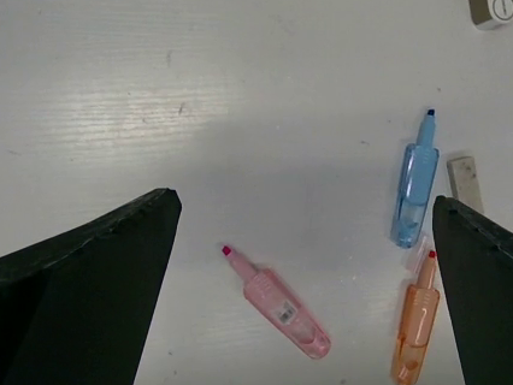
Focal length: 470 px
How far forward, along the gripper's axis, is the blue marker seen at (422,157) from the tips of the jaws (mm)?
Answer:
approximately 155 millimetres
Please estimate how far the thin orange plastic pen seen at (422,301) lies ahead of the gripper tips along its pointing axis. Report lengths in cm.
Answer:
approximately 6.8 centimetres
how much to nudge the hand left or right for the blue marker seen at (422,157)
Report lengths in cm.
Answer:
right: 8.5 centimetres
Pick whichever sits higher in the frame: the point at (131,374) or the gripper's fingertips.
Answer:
the gripper's fingertips
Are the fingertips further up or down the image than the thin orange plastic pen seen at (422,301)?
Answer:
up
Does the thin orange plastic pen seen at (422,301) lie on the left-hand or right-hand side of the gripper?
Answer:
right
